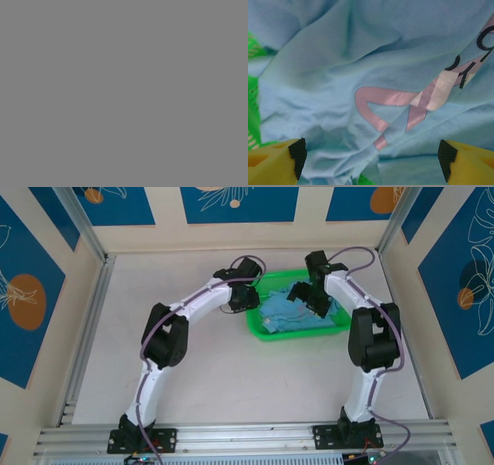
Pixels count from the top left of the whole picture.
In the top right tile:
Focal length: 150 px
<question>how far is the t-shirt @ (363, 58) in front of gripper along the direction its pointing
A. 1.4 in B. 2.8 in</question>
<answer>B</answer>
